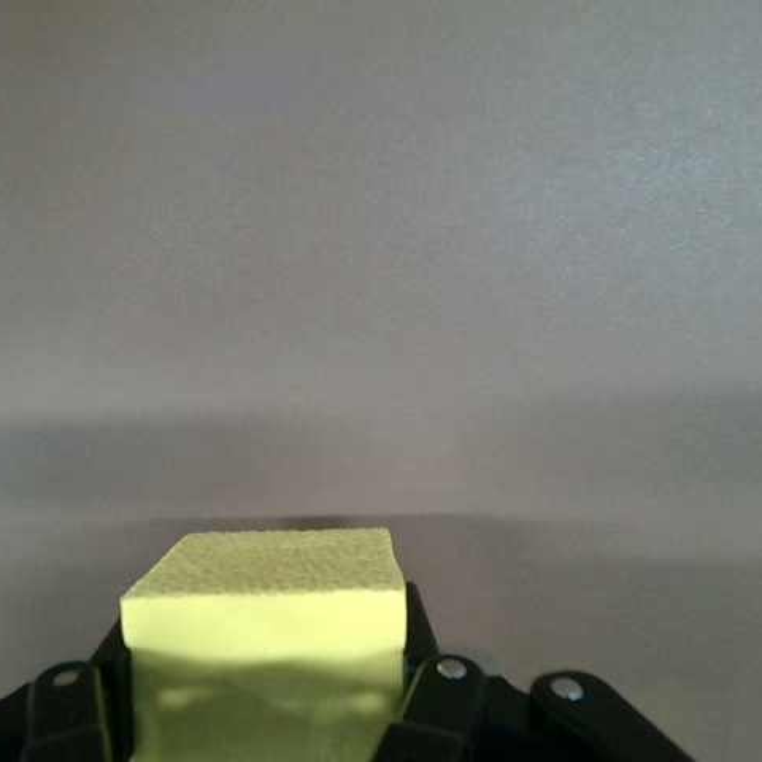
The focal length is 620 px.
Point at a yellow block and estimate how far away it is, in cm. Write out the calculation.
Pixel: (267, 635)
Endpoints: (127, 645), (404, 645)
Size in the image = 404 - 127 = 277 px
Physical size ≈ 5.6 cm
Depth = focal length × physical size / size in the image = 620 × 5.6 / 277 = 12.5 cm
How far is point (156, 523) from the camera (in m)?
0.23
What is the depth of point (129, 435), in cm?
23.4
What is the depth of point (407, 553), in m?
0.22
